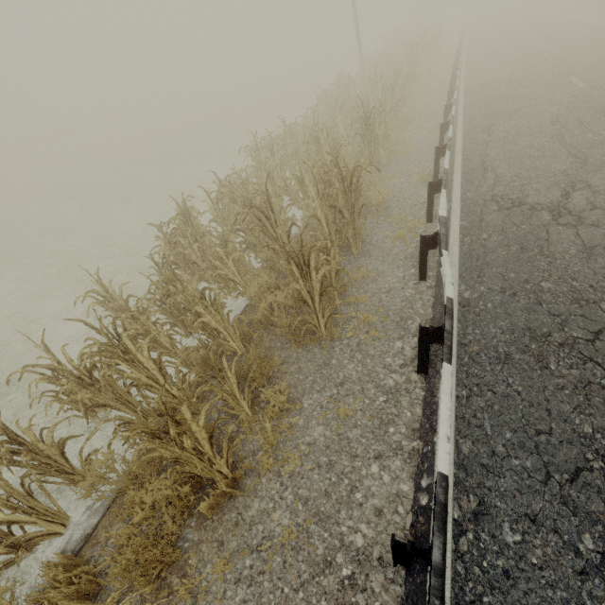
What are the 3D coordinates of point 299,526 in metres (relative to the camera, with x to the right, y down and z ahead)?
(-0.03, 2.25, 3.05)

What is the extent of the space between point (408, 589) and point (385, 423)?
1.46 meters

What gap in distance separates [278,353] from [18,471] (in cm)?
465

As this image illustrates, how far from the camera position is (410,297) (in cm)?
505

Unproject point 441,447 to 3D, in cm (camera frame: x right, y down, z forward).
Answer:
(110, 114, 239)

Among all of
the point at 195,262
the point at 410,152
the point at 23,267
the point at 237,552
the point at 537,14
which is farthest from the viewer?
the point at 537,14

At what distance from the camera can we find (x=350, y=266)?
6113 millimetres

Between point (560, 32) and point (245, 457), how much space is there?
29146 millimetres

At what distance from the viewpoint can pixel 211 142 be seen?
881 inches

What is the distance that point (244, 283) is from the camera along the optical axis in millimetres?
5785

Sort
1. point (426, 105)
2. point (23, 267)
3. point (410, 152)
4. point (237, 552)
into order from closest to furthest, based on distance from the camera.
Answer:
point (237, 552)
point (410, 152)
point (23, 267)
point (426, 105)

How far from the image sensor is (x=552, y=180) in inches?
249

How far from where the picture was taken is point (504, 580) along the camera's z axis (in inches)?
91.7

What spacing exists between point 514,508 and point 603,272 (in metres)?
3.60

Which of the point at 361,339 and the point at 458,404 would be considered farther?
the point at 361,339

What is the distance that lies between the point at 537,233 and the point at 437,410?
3.88 meters

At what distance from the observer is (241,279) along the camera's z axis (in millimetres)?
5738

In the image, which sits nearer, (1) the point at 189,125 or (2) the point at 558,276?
(2) the point at 558,276

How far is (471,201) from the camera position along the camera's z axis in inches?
258

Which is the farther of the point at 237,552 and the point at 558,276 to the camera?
the point at 558,276

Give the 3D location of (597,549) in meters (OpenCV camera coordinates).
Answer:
(2.26, 1.89, 2.32)

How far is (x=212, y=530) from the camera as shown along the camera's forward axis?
10.5ft
